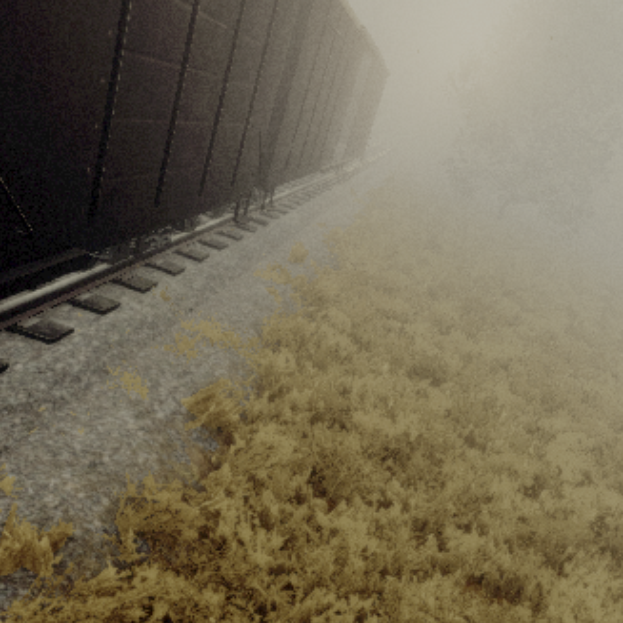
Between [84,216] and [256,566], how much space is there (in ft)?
10.4

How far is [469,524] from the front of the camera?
631cm

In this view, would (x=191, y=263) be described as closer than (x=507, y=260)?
Yes

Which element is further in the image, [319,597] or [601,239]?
[601,239]

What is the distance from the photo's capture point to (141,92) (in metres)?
5.72

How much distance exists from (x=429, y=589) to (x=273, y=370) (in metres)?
3.77

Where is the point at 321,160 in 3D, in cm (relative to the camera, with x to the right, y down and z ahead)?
(39, -389, 1675)

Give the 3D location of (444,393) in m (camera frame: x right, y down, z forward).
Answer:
(2.09, 1.28, 9.13)

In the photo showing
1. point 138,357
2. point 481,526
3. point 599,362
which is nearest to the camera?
point 481,526

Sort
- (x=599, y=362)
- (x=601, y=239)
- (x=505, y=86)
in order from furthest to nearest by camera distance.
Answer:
(x=601, y=239), (x=505, y=86), (x=599, y=362)

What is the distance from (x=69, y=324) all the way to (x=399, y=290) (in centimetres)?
881

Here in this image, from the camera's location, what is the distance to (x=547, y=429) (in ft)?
29.1

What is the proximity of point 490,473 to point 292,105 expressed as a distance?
753cm

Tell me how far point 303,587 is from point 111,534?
1493mm

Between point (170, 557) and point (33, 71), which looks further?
point (170, 557)

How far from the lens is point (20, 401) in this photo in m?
5.44

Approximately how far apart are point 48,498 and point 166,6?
4.09 metres

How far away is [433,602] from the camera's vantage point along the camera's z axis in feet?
15.4

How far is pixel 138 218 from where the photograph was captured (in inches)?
255

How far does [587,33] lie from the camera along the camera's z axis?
3260 cm

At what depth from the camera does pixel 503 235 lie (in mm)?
29827

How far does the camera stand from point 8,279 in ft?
14.5

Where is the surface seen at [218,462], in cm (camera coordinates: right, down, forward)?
(-88, 150, 606)
